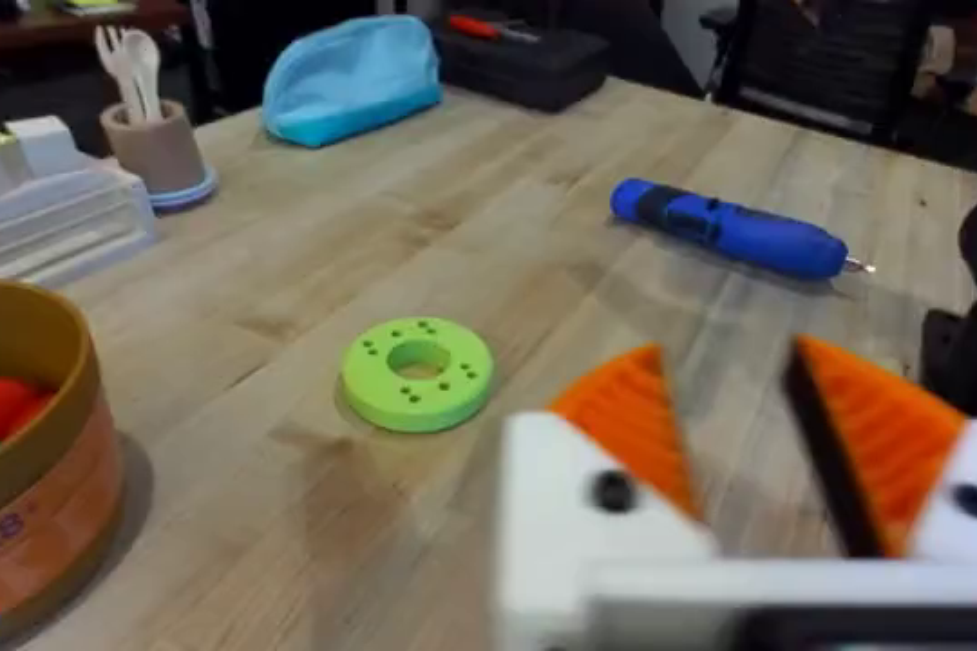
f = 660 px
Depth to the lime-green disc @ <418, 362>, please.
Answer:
41.8 cm.
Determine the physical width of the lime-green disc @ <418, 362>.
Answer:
8.5 cm.
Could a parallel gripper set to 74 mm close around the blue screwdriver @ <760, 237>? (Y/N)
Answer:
Y.
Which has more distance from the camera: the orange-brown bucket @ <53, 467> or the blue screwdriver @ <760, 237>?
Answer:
The blue screwdriver.
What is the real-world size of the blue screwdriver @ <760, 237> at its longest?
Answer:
24.1 cm.
